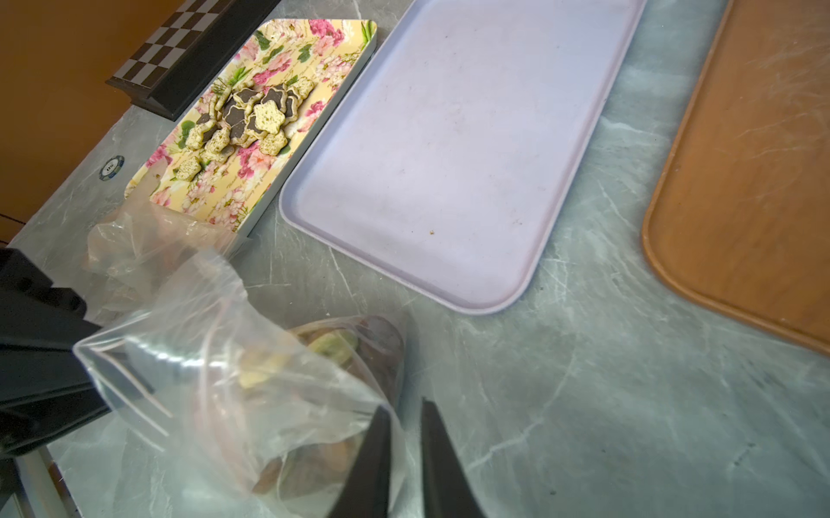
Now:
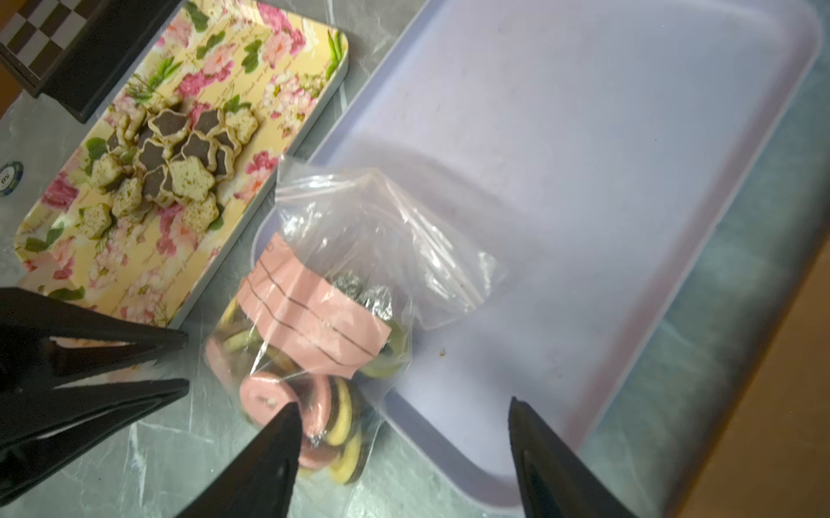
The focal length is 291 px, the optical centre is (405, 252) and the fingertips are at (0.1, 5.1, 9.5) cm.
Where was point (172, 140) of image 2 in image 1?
[251, 101]
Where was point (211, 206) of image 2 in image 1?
[281, 136]
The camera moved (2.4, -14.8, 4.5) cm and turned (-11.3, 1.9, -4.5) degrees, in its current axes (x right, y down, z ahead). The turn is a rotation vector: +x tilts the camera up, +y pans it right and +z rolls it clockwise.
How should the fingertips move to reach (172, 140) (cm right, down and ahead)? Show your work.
Match in image 1: (251, 101)
Lens distortion: small
Corrected for the turn = (251, 101) rotated by (11.3, -1.9, 4.5) degrees = (232, 0)
Parallax in y = 0 - 140 = -140 px
Pixels from centre = 0 - 252 = -252 px
Depth = (focal length · move down - pixels from centre · move ahead) / parallax = (291 · (-14.8) - (-252) · 4.5) / (-140) = (-4306.8 - (-1134)) / (-140) = -3172.8 / (-140) = 22.7 cm
Right of the camera ≈ -18.3 cm
Down from the camera ≈ -8.2 cm
Offset = (right, down, depth) - fingertips = (-18.3, -8.2, 22.7) - (0.1, 5.1, 9.5) = (-18.4, -13.3, 13.2) cm
Would closing now pinch that exact spot? no
